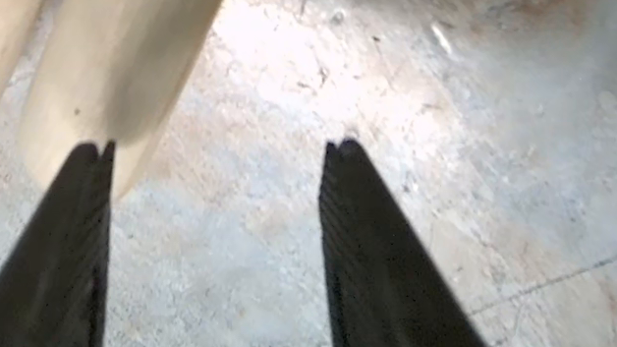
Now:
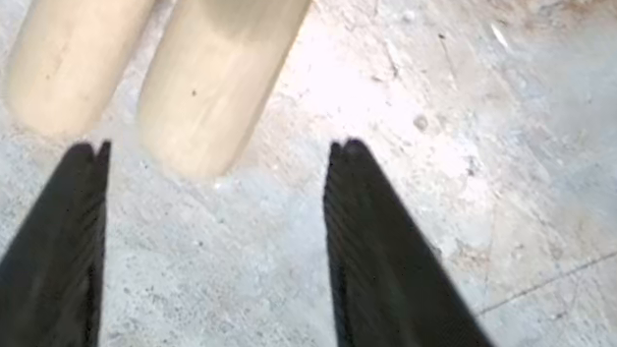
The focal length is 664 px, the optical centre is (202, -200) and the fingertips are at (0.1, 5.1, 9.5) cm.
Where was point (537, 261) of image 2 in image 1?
[476, 285]
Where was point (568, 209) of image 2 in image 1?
[512, 230]
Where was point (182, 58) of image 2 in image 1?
[63, 70]
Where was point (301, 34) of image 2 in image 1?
[212, 37]
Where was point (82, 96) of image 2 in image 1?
out of view
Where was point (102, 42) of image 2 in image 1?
out of view
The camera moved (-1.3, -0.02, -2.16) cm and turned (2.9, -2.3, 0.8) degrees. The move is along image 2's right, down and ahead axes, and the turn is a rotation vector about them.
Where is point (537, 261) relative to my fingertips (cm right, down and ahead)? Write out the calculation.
Match in image 1: (476, 285)
Lens distortion: small
With the camera's turn undone = (476, 285) rotated by (-2.9, 2.3, -0.8) degrees = (527, 344)
Shift in y = 344 - 261 = 83 px
Pixels from centre = 344 - (-200) = 544 px
Depth = (focal length · move down - pixels from centre · move ahead) / shift = (664 · (-0.02) - 544 · (-2.16)) / 83 = (-13.28 - (-1175.04)) / 83 = 1161.76 / 83 = 14.0 cm
Right of the camera ≈ 7.0 cm
Down from the camera ≈ 9.1 cm
From the fingertips = (right, down, depth) - fingertips = (7.0, 9.1, 14.0) - (0.1, 5.1, 9.5) = (6.9, 4.0, 4.5) cm
Would the fingertips close on that exact spot? no
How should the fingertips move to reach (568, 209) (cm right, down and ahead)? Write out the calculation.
Match in image 1: (512, 230)
Lens distortion: small
With the camera's turn undone = (512, 230) rotated by (-2.9, 2.3, -0.8) degrees = (564, 284)
Shift in y = 284 - 209 = 75 px
Pixels from centre = 284 - (-200) = 484 px
Depth = (focal length · move down - pixels from centre · move ahead) / shift = (664 · (-0.02) - 484 · (-2.16)) / 75 = (-13.28 - (-1045.44)) / 75 = 1032.16 / 75 = 13.8 cm
Right of the camera ≈ 7.6 cm
Down from the camera ≈ 7.9 cm
From the fingertips = (right, down, depth) - fingertips = (7.6, 7.9, 13.8) - (0.1, 5.1, 9.5) = (7.5, 2.8, 4.3) cm
Would the fingertips close on that exact spot? no
